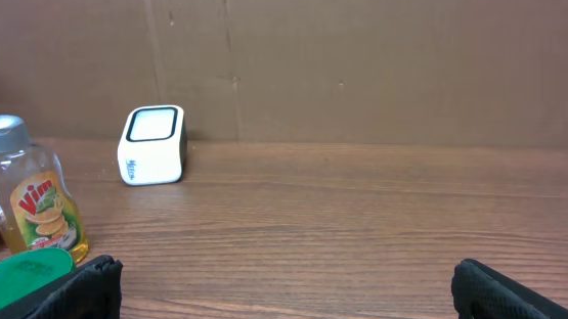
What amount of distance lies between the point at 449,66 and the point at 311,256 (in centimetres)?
40.6

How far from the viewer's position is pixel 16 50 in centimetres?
64.1

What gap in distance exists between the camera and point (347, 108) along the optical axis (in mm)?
602

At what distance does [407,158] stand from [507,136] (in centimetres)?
20.0

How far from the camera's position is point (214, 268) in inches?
13.81

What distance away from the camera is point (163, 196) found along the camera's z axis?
479mm

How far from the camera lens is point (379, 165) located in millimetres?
542

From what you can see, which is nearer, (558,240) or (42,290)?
(42,290)

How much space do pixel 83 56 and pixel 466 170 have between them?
70.8 cm

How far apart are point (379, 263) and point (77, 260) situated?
32.4cm

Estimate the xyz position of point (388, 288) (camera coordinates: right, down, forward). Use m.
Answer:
(0.100, 0.124, 0.316)

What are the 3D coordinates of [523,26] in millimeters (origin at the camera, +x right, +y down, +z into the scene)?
(379, -211, 504)

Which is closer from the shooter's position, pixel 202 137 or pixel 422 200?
pixel 422 200

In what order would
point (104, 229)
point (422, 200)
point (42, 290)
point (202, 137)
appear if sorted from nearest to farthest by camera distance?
point (42, 290)
point (104, 229)
point (422, 200)
point (202, 137)

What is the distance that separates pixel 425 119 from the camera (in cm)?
59.1

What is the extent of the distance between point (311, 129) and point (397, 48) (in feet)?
0.678

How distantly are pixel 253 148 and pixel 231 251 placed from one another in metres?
0.274

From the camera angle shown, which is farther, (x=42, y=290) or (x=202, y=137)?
(x=202, y=137)

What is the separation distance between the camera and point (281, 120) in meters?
0.630

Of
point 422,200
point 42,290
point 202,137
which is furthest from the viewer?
point 202,137

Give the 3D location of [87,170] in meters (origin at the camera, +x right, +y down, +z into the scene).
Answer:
(-0.329, 0.018, 0.565)

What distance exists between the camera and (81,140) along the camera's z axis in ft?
2.248

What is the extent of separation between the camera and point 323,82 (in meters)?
0.587
